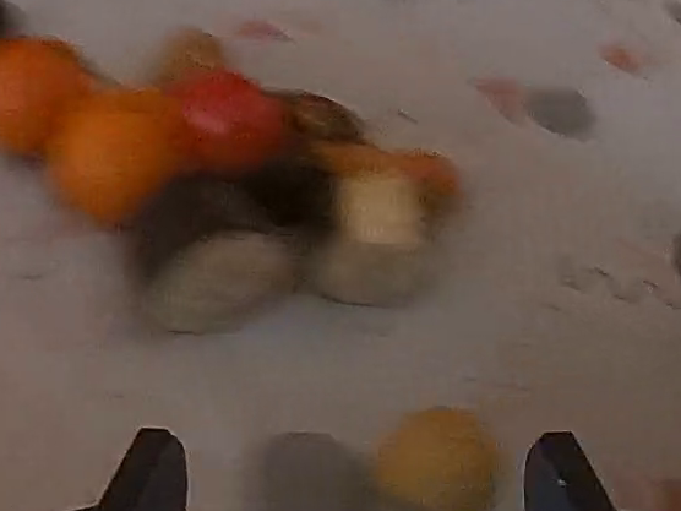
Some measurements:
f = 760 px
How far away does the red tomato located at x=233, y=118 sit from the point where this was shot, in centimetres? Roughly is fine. Around 19 cm.
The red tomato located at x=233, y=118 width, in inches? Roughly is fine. Approximately 1 in.
